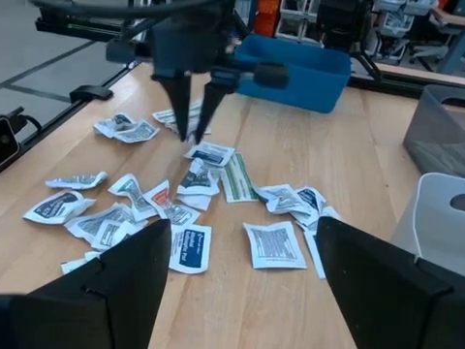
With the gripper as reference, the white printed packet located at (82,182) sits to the left.
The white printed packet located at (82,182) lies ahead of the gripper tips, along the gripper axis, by 20.3cm.
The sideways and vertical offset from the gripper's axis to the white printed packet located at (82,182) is 14.5cm left and 6.5cm down.
